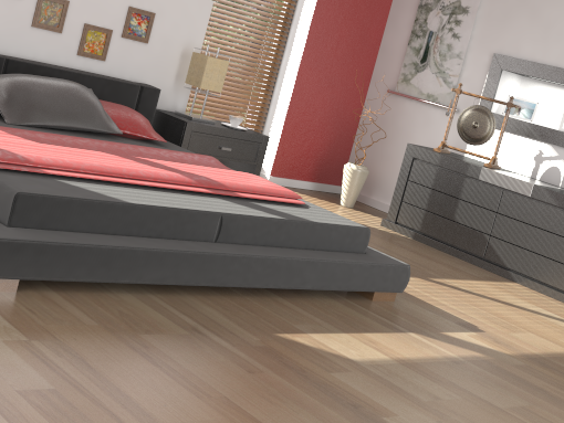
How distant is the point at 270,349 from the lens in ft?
11.3

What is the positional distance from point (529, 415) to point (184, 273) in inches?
52.9

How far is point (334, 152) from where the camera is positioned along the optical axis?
25.5 ft

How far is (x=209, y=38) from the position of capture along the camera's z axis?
271 inches

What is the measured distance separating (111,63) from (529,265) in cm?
286

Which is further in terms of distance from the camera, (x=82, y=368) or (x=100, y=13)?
(x=100, y=13)

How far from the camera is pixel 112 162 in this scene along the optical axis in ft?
13.6

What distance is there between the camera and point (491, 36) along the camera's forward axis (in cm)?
699

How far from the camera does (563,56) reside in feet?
21.5

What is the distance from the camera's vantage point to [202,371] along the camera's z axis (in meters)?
3.04

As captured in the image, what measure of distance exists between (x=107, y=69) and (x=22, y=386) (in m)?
3.78

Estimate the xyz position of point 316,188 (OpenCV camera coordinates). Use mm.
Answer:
(274, -185, 7735)

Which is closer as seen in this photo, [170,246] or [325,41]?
[170,246]

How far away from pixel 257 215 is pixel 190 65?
96.2 inches

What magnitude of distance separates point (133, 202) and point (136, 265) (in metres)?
0.27

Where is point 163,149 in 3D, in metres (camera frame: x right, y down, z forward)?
(-0.61, -0.32, 5.02)

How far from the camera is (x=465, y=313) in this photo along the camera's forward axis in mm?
4828

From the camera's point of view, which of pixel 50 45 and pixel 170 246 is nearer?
pixel 170 246

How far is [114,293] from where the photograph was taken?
3.59 m

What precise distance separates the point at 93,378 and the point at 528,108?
485 cm

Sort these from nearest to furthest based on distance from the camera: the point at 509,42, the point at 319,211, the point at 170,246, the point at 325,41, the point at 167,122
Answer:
1. the point at 170,246
2. the point at 319,211
3. the point at 167,122
4. the point at 509,42
5. the point at 325,41

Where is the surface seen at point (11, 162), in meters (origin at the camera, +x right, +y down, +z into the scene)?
(-1.01, -0.18, 3.67)

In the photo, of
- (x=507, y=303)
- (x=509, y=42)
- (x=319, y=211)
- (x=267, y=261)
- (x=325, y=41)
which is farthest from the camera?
(x=325, y=41)
